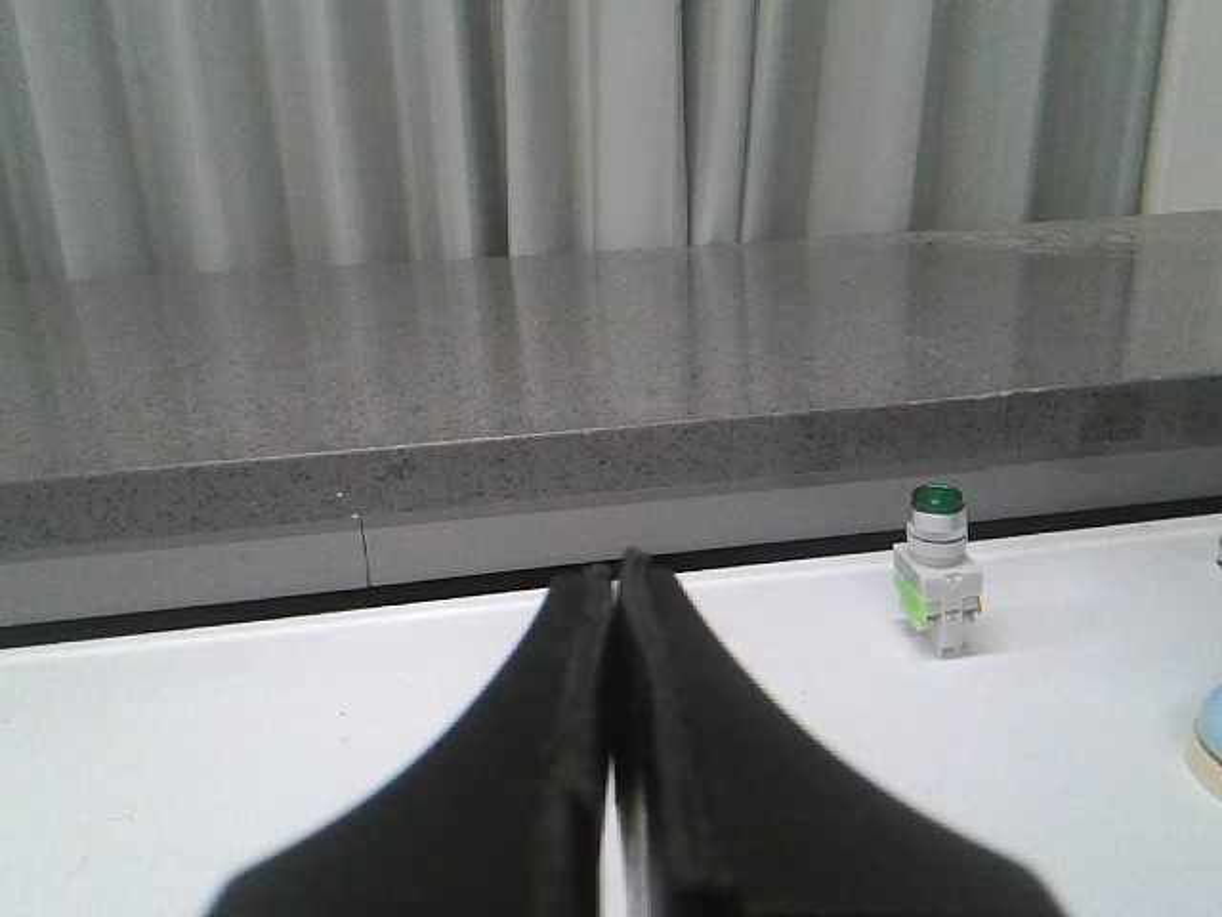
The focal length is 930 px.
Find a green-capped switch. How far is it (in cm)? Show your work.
Pixel: (934, 595)
Endpoints: (938, 484), (938, 656)
Size in pixels = 656 - 484 = 172 px
Physical size ≈ 8.5 cm
Depth = focal length · physical size / size in pixels = 930 · 8.5 / 172 = 46.0 cm
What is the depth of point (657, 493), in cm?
54.0
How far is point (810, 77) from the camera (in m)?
1.15
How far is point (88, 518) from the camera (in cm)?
49.0
